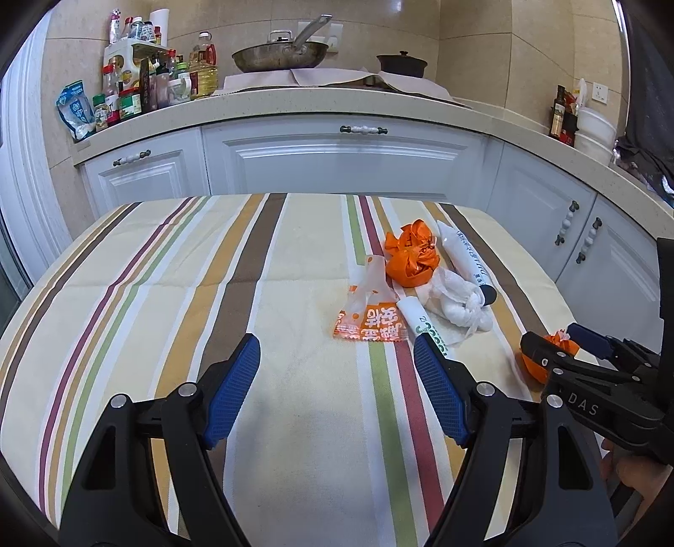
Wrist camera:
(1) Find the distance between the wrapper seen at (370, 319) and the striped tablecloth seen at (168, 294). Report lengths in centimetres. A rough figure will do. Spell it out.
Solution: Nineteen centimetres.
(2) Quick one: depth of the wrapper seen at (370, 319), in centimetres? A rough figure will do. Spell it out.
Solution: Nineteen centimetres.
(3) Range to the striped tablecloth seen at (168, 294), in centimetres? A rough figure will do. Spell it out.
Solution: Twenty-two centimetres.
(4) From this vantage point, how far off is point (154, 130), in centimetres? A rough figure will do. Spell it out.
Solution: Forty-three centimetres.
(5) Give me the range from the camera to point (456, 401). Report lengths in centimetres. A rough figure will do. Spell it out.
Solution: Seven centimetres.
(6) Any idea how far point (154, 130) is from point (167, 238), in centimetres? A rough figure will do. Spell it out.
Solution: Thirty-seven centimetres.
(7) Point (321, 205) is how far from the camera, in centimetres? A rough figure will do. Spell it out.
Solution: Thirty-seven centimetres.
